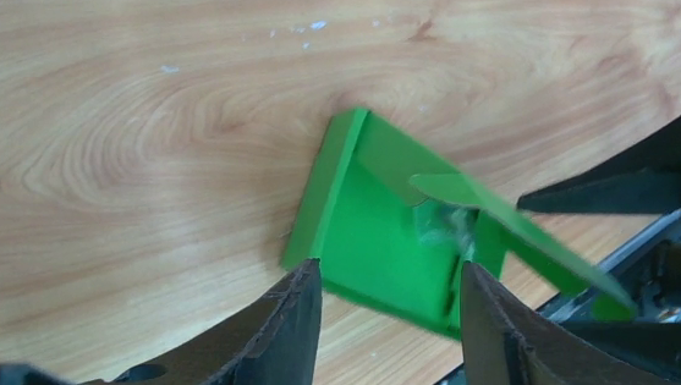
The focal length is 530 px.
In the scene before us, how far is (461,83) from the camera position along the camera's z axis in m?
0.328

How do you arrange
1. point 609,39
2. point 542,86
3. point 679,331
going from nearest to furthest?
point 679,331
point 542,86
point 609,39

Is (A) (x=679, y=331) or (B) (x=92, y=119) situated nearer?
(A) (x=679, y=331)

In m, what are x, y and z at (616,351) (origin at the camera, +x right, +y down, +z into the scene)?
(0.106, 0.061, 0.190)

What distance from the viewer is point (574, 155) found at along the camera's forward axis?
407mm

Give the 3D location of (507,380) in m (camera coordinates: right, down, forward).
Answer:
(0.027, 0.031, 0.082)

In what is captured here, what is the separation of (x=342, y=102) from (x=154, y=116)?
0.094 metres

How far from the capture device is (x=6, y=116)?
19.0 centimetres

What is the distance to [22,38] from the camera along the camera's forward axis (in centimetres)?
19.3

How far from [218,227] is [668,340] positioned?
7.20 inches

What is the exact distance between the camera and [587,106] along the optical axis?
420 millimetres

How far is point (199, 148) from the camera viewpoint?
22.9cm

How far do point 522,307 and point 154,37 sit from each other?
0.180 m

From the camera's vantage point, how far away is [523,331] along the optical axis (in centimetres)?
9.1

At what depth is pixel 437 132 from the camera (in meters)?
0.314

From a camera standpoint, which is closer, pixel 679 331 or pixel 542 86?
pixel 679 331

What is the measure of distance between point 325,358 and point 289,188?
0.284 ft

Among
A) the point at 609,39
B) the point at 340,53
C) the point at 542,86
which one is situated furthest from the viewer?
the point at 609,39

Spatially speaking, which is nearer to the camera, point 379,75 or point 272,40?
point 272,40

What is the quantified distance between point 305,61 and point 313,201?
0.068 m

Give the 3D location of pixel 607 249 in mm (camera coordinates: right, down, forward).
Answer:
(231, 50, 436)

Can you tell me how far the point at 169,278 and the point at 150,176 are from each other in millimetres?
41

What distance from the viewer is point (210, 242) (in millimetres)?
231
